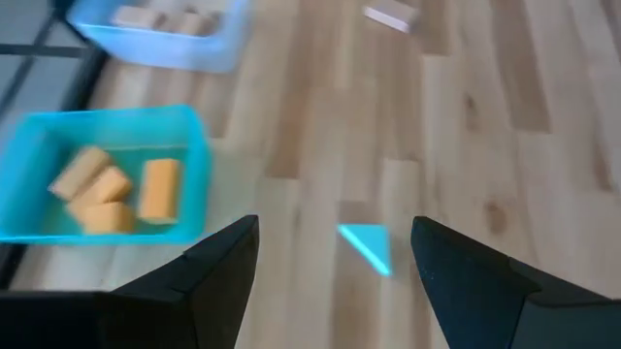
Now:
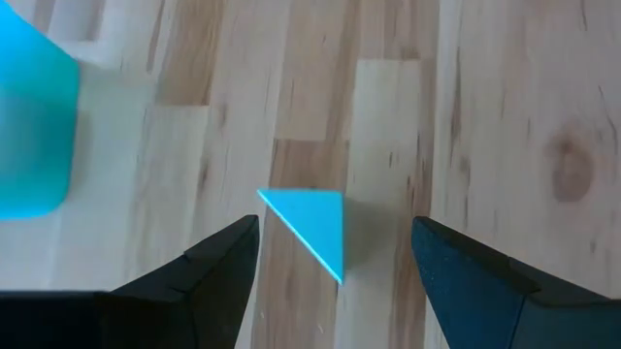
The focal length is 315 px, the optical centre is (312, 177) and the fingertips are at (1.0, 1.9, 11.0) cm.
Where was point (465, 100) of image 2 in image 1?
[441, 182]
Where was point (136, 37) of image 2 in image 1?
[251, 137]
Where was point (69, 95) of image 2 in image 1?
[210, 170]
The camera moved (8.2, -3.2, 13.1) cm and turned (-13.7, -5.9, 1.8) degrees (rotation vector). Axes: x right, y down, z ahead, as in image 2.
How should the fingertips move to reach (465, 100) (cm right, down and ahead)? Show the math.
Match in image 1: (441, 182)
Lens distortion: small
Corrected for the turn = (441, 182) rotated by (13.7, 5.9, -1.8) degrees = (484, 99)
Disparity in x = 484 - 465 = 19 px
Pixels from centre = 484 - 312 = 172 px
Depth = (focal length × move right - pixels from centre × move ahead) / disparity = (315 × 8.2 - 172 × 13.1) / 19 = (2583 - 2253.2) / 19 = 329.8 / 19 = 17.4 cm
Right of the camera = (x - centre x) × depth / focal length = (465 - 312) × 17.4 / 315 = 8.5 cm
Down from the camera = (y - centre y) × depth / focal length = (100 - 177) × 17.4 / 315 = -4.3 cm
From the fingertips = (right, down, depth) - fingertips = (8.5, -4.3, 17.4) - (1.0, 1.9, 11.0) = (7.5, -6.2, 6.4) cm
Between the fingers? no
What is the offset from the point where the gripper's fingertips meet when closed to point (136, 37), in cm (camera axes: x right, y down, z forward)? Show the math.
Match in image 1: (251, 137)
Lens distortion: small
Corrected for the turn = (251, 137) rotated by (13.7, 5.9, -1.8) degrees = (279, 59)
Disparity in x = 279 - 136 = 143 px
Pixels from centre = 279 - 312 = -33 px
Depth = (focal length × move right - pixels from centre × move ahead) / disparity = (315 × 8.2 - (-33) × 13.1) / 143 = (2583 - (-432.3)) / 143 = 3015.3 / 143 = 21.1 cm
Right of the camera ≈ -12.0 cm
Down from the camera ≈ -9.5 cm
From the fingertips = (right, down, depth) - fingertips = (-12.0, -9.5, 21.1) - (1.0, 1.9, 11.0) = (-13.0, -11.4, 10.1) cm
Between the fingers? no
